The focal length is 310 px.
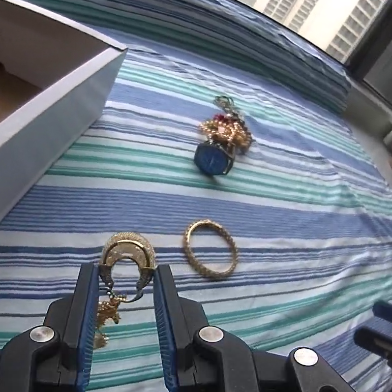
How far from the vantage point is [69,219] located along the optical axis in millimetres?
266

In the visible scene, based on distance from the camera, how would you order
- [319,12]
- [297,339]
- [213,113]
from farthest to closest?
[319,12]
[213,113]
[297,339]

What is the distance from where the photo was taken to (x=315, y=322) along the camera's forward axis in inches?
13.86

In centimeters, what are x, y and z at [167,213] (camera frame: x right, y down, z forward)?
(-3.0, 1.8, 33.3)

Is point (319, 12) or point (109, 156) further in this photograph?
point (319, 12)

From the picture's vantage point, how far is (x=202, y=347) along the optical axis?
7.5 centimetres

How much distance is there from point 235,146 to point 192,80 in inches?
6.91

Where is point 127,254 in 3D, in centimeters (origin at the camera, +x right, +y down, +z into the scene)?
(-2.9, 2.5, 13.2)

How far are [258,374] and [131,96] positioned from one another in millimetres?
423

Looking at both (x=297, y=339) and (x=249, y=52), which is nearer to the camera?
(x=297, y=339)

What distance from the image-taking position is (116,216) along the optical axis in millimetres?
296

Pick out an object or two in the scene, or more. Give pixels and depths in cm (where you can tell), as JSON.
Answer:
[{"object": "gold chain necklace", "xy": [129, 254]}, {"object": "open white box", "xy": [4, 158], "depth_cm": 17.5}, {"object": "striped bedspread", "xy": [277, 213], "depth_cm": 43.8}]

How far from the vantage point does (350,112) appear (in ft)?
3.392

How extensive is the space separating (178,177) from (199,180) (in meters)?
0.030

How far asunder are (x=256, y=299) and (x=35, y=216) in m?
0.242

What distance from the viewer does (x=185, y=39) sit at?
64.6 centimetres

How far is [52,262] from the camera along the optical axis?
0.234m

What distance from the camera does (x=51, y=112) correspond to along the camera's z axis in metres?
0.209
